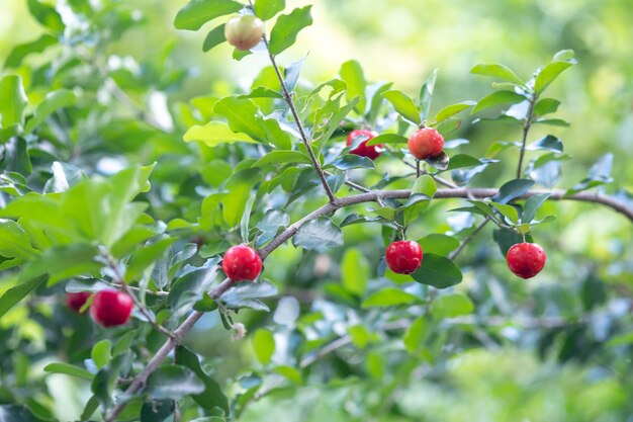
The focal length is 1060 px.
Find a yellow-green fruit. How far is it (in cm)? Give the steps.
Location: (244, 31)
Edges: (224, 34), (263, 28)
Apparent size = sqrt((263 - 224)^2 + (34 - 28)^2) = 39 px
Physical size ≈ 1.9 cm
Depth = focal length * physical size / apparent size = 1060 * 1.9 / 39 = 51.6 cm
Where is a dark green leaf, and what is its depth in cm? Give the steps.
Location: (209, 383)
Edges: (178, 346), (227, 413)
Apparent size = sqrt((227 - 178)^2 + (413 - 346)^2) = 83 px
Physical size ≈ 4.2 cm
Depth = focal length * physical size / apparent size = 1060 * 4.2 / 83 = 53.6 cm
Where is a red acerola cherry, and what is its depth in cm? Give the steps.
Location: (111, 308)
Edges: (90, 310), (132, 306)
Apparent size = sqrt((132 - 90)^2 + (310 - 306)^2) = 42 px
Physical size ≈ 1.9 cm
Depth = focal length * physical size / apparent size = 1060 * 1.9 / 42 = 48.0 cm
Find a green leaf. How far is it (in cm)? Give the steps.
Location: (215, 135)
Edges: (185, 133), (256, 142)
Apparent size = sqrt((256 - 185)^2 + (142 - 133)^2) = 72 px
Physical size ≈ 3.8 cm
Depth = focal length * physical size / apparent size = 1060 * 3.8 / 72 = 55.9 cm
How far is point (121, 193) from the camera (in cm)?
44.5
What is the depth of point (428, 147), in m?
0.533
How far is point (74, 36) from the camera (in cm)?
73.6
